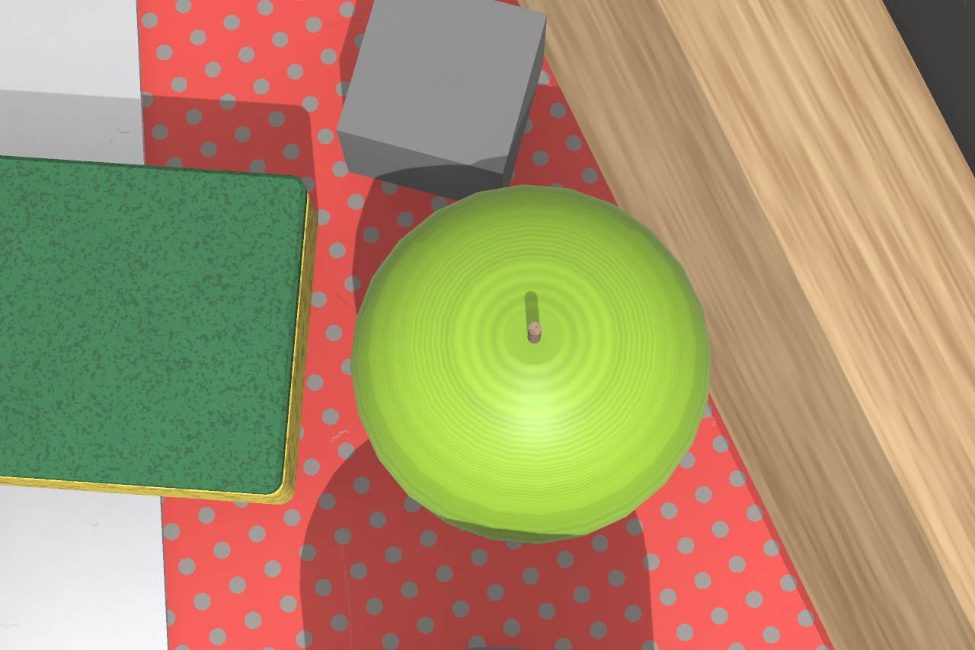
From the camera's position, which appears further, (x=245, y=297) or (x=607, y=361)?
(x=245, y=297)

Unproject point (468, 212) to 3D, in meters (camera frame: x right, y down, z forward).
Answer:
(-0.004, -0.022, 0.400)

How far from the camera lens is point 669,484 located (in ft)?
1.47

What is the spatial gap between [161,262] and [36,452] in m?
0.05

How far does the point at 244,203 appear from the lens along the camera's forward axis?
421mm

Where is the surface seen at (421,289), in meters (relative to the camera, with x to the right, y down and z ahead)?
(-0.013, -0.007, 0.391)

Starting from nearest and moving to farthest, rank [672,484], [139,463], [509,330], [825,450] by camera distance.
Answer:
[509,330]
[139,463]
[672,484]
[825,450]

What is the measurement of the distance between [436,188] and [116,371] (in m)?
0.09

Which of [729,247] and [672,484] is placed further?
[729,247]

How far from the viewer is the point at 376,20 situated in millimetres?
427

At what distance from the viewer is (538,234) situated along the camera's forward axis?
391 mm

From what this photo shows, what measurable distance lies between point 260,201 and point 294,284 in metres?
0.02

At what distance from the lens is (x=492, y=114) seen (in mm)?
423

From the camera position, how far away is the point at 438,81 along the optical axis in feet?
1.39

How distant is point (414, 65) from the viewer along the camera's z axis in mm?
425

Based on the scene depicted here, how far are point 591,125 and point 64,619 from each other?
0.76 m

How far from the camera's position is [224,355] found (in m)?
0.42
